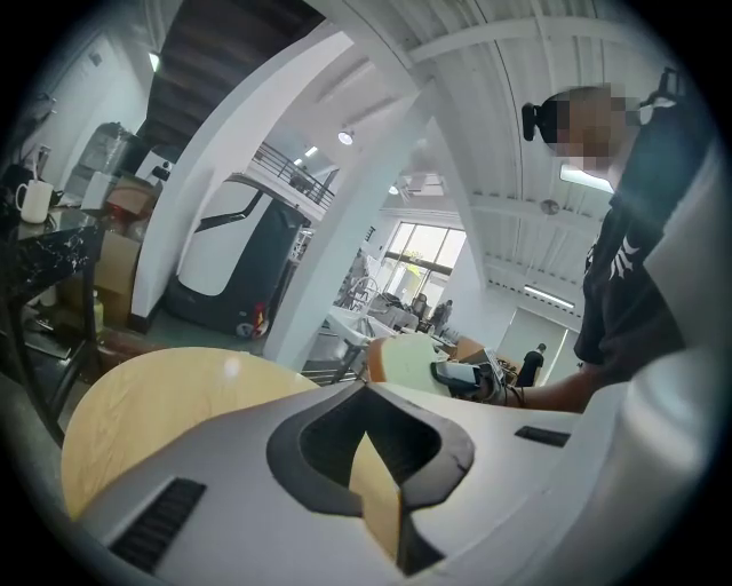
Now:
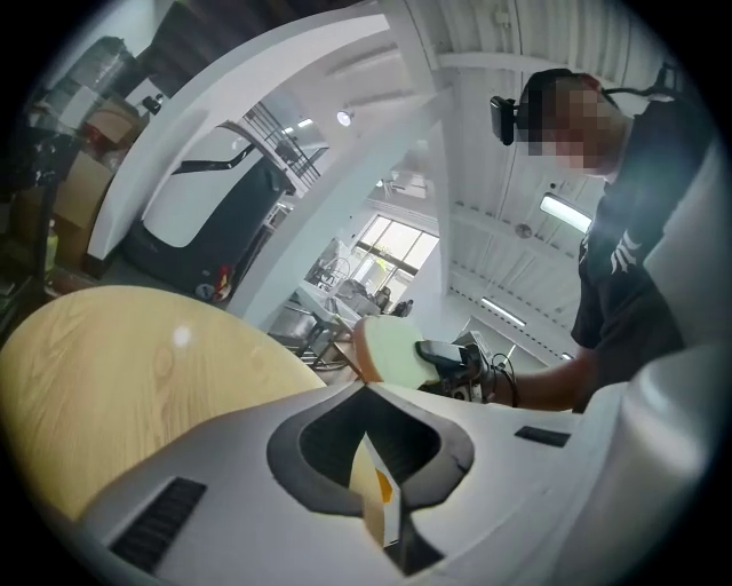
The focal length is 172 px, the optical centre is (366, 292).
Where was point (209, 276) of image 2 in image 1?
[246, 316]
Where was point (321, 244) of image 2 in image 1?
[344, 267]
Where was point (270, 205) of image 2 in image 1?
[290, 240]
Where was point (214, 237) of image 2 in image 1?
[245, 280]
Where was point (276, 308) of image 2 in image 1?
[311, 336]
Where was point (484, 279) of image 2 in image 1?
[522, 266]
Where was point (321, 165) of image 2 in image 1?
[334, 187]
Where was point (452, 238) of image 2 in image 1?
[479, 230]
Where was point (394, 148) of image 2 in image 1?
[392, 158]
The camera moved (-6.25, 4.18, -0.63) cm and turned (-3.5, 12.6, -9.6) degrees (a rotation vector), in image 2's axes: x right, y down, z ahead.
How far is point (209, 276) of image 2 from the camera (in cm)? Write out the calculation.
In image 1: (246, 316)
Lens distortion: too large to triangulate
Estimated depth ≈ 80.1 cm
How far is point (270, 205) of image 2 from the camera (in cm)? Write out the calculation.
In image 1: (290, 240)
Lens distortion: too large to triangulate
Estimated depth ≈ 91.2 cm
